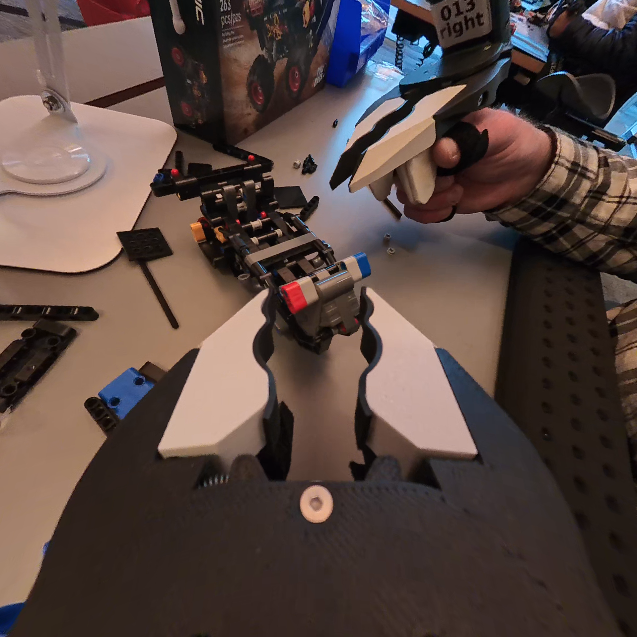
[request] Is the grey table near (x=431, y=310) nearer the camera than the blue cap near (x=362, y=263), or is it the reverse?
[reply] the blue cap
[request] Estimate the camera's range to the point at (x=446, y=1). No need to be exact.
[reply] approx. 190 millimeters
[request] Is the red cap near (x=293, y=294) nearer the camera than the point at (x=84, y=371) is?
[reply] yep
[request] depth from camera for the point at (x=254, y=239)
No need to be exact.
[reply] approx. 181 millimeters
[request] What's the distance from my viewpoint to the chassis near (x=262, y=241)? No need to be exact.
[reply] approx. 184 millimeters
